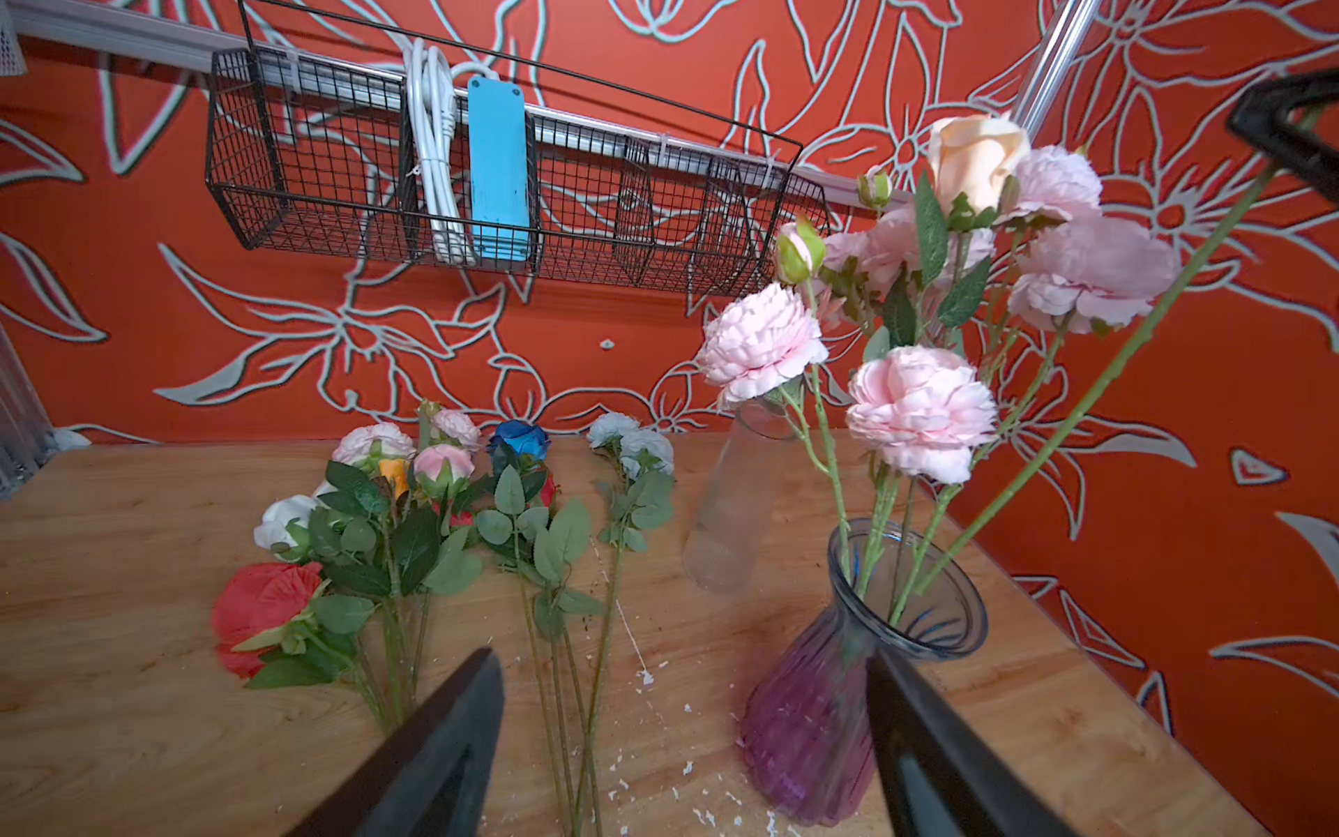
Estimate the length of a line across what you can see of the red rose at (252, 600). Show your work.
Real size: about 5.2 cm
Edges: (228, 583), (283, 624)
Apparent size = sqrt((283 - 228)^2 + (624 - 583)^2) = 69 px
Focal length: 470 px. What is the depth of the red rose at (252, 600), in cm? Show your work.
Depth = focal length * real size / apparent size = 470 * 5.2 / 69 = 35.4 cm
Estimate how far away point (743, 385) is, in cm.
25.2
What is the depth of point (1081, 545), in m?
0.651
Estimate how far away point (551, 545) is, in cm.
49.1
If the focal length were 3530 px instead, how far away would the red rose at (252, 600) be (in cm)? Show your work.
Depth = focal length * real size / apparent size = 3530 * 5.2 / 69 = 266.0 cm
